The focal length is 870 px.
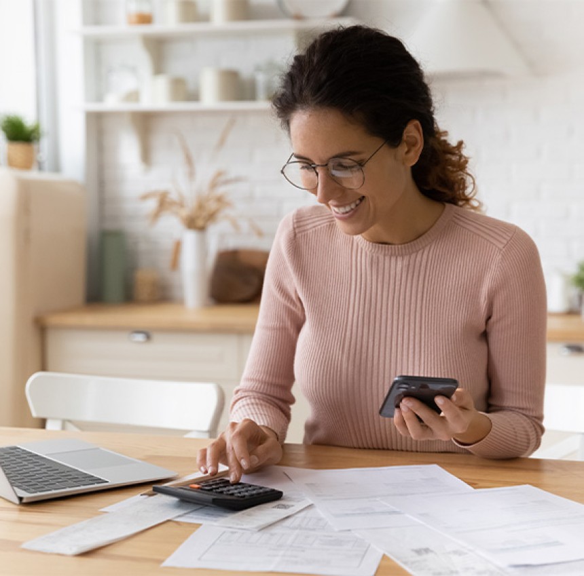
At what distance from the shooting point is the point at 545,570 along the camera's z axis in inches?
40.7

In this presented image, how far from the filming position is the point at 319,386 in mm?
1754

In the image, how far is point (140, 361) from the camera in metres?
3.40

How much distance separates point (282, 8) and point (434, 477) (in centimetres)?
266

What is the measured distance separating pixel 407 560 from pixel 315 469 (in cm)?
43

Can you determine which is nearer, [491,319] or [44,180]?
[491,319]

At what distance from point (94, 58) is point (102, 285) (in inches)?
41.2

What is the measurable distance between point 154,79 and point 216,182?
52cm

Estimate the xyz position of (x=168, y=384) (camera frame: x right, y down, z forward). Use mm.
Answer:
(-285, 223, 2021)

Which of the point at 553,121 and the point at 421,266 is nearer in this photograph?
the point at 421,266

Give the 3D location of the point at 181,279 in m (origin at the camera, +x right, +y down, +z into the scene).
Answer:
(-0.51, -0.04, 4.05)

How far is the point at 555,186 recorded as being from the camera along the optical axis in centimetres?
359

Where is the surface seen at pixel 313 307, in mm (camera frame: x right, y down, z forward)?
(44, 41, 1801)

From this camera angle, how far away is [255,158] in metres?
3.90

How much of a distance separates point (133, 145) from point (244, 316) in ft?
3.79

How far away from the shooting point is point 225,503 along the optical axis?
4.13ft

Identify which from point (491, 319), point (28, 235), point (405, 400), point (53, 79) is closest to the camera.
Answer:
point (405, 400)

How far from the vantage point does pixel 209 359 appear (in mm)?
3330

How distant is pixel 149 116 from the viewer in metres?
3.99

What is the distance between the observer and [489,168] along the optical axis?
12.0ft

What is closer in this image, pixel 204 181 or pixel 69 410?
pixel 69 410

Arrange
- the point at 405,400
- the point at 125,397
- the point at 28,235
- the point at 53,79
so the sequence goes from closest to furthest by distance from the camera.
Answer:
the point at 405,400
the point at 125,397
the point at 28,235
the point at 53,79

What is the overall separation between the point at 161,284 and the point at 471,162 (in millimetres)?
1505
